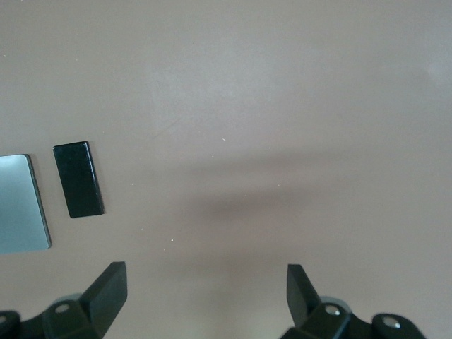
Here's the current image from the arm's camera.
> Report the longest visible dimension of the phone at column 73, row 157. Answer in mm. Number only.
157
